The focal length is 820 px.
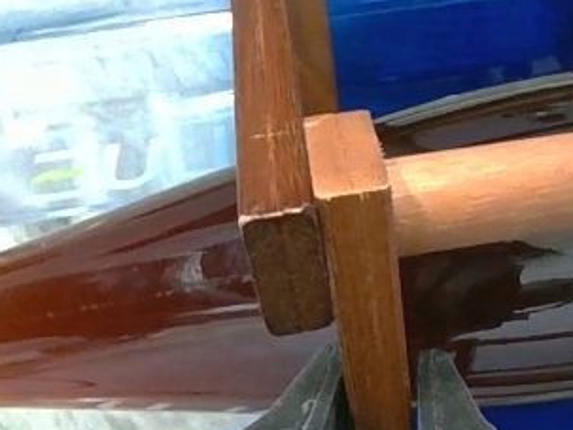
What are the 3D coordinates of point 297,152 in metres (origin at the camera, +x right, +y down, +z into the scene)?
(0.002, -0.008, 0.112)

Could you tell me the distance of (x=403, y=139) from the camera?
16.0 cm

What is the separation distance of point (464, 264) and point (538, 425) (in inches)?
3.36

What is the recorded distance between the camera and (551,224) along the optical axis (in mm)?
106

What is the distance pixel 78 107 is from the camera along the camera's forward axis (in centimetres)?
24.8

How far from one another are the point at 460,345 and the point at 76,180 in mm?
142

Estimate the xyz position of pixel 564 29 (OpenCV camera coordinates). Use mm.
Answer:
(78, -52, 224)

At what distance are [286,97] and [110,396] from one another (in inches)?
3.65

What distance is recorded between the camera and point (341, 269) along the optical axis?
105 millimetres

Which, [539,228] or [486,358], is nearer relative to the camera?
[539,228]

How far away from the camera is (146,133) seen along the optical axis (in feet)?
0.832

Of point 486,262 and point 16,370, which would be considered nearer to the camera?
point 486,262

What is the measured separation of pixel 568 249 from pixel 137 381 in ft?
0.312

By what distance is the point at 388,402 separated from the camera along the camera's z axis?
0.116 meters

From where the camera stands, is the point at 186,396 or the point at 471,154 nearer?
the point at 471,154

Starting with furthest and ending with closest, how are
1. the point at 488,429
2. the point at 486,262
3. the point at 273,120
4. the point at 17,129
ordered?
the point at 17,129 → the point at 486,262 → the point at 273,120 → the point at 488,429

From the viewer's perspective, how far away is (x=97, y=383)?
182mm

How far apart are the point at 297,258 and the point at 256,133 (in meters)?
0.020

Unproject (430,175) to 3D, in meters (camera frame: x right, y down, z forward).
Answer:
(0.019, -0.005, 0.105)

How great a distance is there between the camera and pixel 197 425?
0.323m

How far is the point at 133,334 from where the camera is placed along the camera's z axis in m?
0.176

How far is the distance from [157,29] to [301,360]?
0.374 ft

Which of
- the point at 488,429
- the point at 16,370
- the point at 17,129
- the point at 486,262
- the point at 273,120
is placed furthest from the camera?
the point at 17,129
